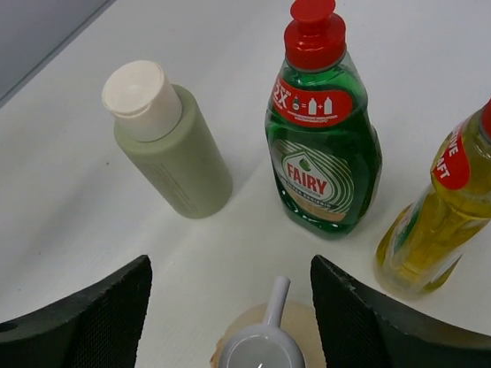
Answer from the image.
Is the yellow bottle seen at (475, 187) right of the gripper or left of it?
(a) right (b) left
(a) right
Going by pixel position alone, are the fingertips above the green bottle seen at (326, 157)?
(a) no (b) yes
(a) no
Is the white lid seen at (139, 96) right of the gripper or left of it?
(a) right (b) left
(b) left
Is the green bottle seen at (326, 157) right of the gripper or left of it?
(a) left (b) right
(b) right
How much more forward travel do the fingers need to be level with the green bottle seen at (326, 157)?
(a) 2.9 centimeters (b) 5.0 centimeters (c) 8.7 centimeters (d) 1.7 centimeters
(c) 8.7 centimeters
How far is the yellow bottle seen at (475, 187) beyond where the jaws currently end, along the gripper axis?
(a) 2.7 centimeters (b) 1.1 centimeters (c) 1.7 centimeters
(a) 2.7 centimeters
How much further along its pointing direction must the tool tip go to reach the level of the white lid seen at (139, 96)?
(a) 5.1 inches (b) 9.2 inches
(a) 5.1 inches
